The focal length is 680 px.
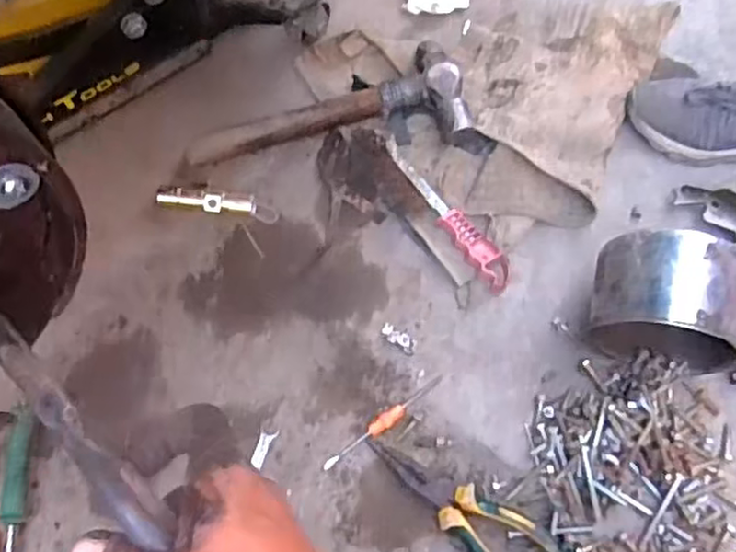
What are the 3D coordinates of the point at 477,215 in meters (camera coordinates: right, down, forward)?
(0.115, -0.064, 0.705)

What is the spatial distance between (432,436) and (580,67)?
0.424 m

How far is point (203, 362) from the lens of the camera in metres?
0.681

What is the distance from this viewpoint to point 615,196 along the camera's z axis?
72.8 centimetres

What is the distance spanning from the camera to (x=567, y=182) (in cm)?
69.0

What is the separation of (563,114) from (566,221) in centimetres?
11.3

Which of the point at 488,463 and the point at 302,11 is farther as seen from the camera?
the point at 302,11

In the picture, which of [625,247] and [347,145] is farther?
[347,145]

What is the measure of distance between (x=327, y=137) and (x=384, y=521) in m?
0.400

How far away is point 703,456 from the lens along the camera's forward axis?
62.4 centimetres

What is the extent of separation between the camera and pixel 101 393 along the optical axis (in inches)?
26.44

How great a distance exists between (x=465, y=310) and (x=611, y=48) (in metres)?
0.339

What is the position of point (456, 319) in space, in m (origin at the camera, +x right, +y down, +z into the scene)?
(0.089, 0.042, 0.683)

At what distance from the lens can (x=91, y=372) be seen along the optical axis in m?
0.677

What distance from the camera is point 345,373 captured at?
0.673 m

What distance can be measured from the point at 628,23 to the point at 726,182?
20.9cm

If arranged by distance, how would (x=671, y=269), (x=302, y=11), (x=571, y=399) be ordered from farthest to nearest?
(x=302, y=11) → (x=571, y=399) → (x=671, y=269)

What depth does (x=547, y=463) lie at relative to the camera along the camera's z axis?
2.041 feet

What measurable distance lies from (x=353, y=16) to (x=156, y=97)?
0.252 metres

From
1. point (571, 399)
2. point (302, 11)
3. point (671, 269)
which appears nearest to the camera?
point (671, 269)

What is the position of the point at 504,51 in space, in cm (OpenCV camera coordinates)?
(15.6, -25.7, 75.7)

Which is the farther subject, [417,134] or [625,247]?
[417,134]

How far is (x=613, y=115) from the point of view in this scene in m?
0.716
